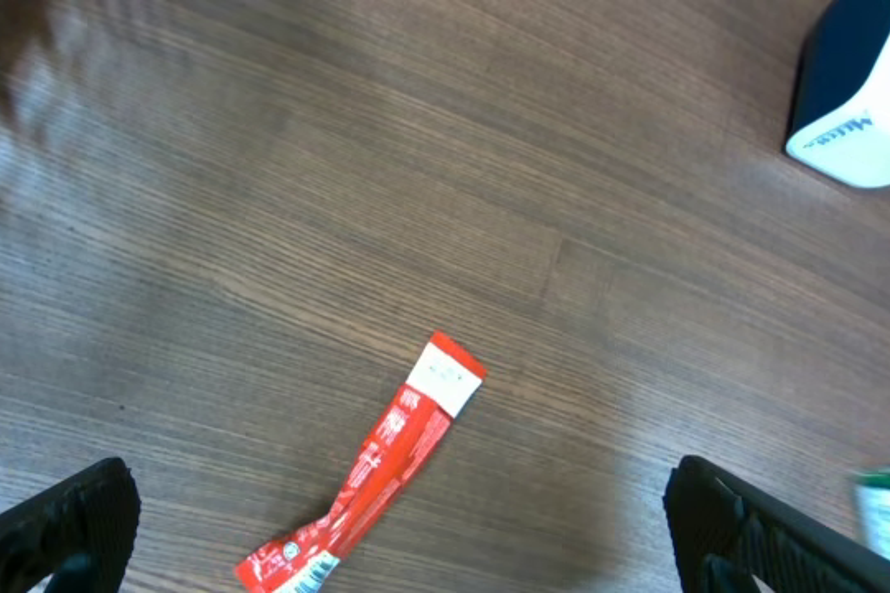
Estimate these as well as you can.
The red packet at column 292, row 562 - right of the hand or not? No
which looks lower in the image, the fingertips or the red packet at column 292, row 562 The red packet at column 292, row 562
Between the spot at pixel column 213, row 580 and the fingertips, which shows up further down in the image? The spot at pixel column 213, row 580
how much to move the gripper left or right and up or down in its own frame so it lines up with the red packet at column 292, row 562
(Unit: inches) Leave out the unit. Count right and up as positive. -2.0, -5.5
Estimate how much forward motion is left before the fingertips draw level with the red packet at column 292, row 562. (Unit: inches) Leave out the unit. 3.6
